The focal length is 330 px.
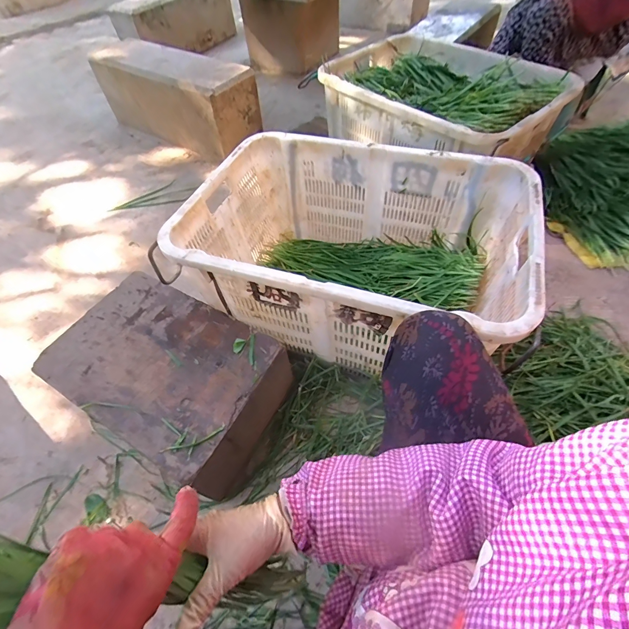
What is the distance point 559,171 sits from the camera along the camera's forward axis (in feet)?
3.313

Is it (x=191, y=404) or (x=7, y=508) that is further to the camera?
(x=7, y=508)

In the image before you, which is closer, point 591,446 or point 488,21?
point 591,446

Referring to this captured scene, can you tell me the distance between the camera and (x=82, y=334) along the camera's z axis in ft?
2.216

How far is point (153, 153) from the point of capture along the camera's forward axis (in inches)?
54.77

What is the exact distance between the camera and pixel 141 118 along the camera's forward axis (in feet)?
4.611

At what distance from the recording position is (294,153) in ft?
2.725

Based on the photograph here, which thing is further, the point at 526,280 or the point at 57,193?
the point at 57,193

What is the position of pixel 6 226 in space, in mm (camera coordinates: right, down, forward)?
(-1078, -308, 1163)

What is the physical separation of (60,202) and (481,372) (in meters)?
1.480

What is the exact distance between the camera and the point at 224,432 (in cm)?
56.3

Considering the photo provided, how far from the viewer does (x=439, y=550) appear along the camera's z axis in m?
0.306

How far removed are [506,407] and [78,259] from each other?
122.3 centimetres

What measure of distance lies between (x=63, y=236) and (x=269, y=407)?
98.6 centimetres

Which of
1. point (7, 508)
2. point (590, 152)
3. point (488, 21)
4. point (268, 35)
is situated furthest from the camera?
point (268, 35)

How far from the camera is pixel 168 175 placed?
1308 millimetres

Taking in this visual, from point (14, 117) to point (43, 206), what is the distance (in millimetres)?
738

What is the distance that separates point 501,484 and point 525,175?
0.634 metres

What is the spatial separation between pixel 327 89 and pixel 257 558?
3.779 feet

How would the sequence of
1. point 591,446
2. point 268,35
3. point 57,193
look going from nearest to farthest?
1. point 591,446
2. point 57,193
3. point 268,35

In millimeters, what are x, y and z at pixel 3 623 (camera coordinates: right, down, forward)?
(-192, 191, 206)

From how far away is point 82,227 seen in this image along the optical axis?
114.2 centimetres

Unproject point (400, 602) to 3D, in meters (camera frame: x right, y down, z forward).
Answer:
(0.073, 0.244, 0.282)
